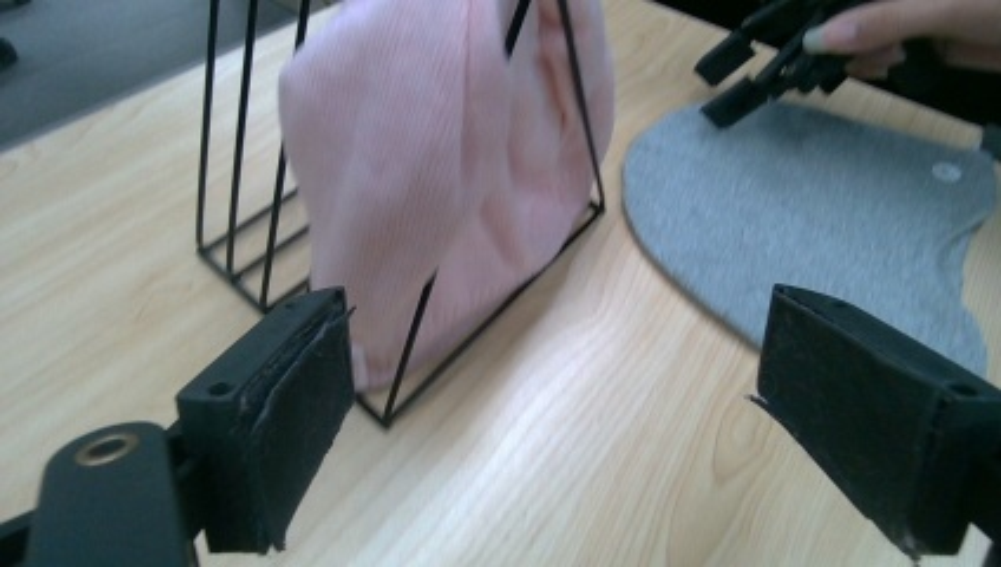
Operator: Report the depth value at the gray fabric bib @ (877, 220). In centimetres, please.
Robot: It's roughly 33.9 centimetres from the lens.
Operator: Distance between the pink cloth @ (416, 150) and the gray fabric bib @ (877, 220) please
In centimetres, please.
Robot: Roughly 33.9 centimetres in a straight line.
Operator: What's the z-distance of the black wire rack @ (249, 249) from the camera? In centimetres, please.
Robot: The depth is 30.0 centimetres.
